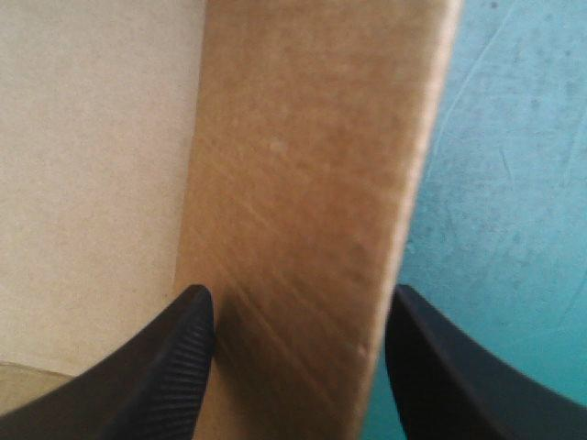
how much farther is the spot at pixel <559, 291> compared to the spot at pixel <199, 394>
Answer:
7.0 centimetres.
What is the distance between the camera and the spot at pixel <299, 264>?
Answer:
9.6 centimetres.
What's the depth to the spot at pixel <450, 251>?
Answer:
17.8 centimetres.
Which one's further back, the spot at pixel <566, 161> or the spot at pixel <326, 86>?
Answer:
The spot at pixel <566, 161>.
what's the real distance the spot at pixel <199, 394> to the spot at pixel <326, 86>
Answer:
7.7 centimetres.
